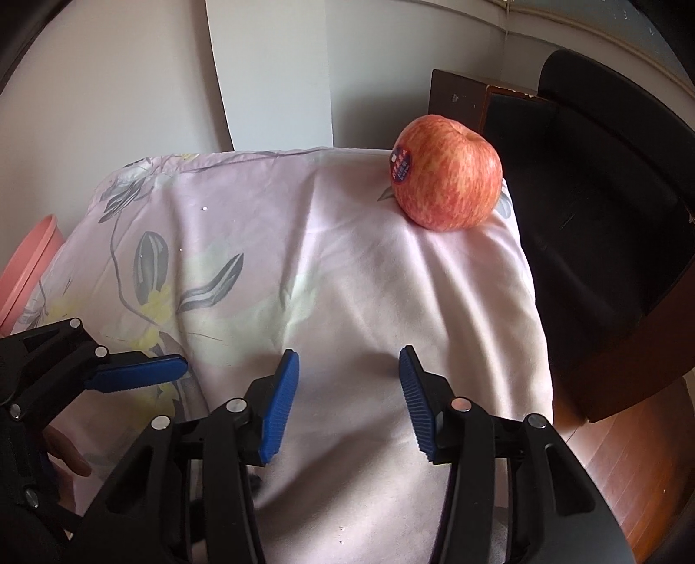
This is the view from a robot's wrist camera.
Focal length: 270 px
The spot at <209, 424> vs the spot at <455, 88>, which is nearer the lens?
The spot at <209, 424> is the nearer one.
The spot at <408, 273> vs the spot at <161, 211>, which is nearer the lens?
The spot at <408, 273> is the nearer one.
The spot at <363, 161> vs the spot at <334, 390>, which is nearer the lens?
The spot at <334, 390> is the nearer one.
